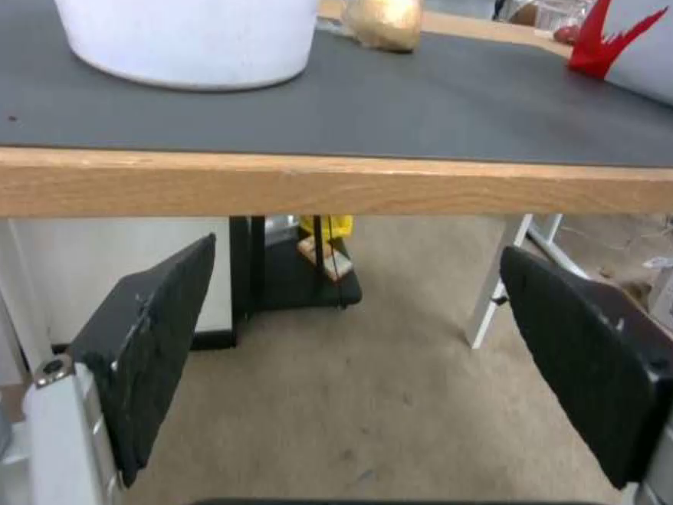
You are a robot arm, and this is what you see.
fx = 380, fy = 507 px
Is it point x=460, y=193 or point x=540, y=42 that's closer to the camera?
point x=460, y=193
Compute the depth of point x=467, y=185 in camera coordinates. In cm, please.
23.4
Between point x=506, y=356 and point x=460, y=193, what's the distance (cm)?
118.1
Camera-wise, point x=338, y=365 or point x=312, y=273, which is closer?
point x=338, y=365
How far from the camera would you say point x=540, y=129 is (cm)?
30.9
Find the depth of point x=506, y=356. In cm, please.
126.7
